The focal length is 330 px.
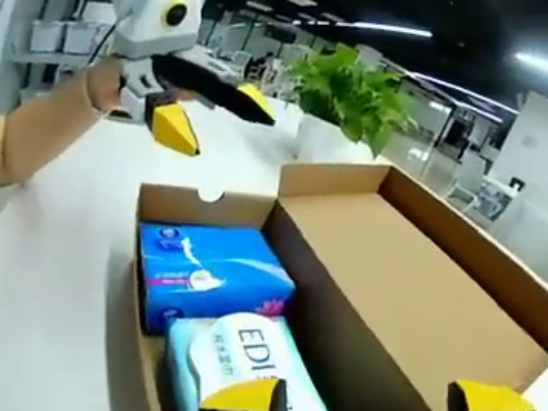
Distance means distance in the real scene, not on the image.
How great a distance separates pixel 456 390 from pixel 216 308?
20.8 centimetres

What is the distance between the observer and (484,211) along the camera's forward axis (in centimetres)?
260.2

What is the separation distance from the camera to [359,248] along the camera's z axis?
0.963ft

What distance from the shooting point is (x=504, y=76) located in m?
3.74

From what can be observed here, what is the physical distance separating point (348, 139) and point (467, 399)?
72.2 cm

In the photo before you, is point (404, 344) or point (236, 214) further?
point (236, 214)

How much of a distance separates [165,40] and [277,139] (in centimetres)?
74.5

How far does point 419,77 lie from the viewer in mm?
4587

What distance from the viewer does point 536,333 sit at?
19.6 cm

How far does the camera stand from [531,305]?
209 mm

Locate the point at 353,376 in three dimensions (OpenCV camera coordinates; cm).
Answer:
(5.4, 12.6, 20.9)

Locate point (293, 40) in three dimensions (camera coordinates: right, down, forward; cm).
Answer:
(19.3, -300.5, 536.5)

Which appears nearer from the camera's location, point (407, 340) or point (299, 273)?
point (407, 340)

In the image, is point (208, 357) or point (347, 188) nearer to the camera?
point (208, 357)

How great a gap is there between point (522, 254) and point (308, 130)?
32.81 inches

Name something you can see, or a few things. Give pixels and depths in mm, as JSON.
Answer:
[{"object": "box", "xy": [422, 308], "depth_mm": 228}, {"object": "wipes pack", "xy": [247, 348], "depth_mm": 202}, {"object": "potted green plant", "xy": [353, 97], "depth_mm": 730}, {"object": "blue pack", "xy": [200, 270], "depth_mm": 264}]

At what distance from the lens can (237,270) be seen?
0.28 metres

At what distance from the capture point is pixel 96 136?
0.60 m
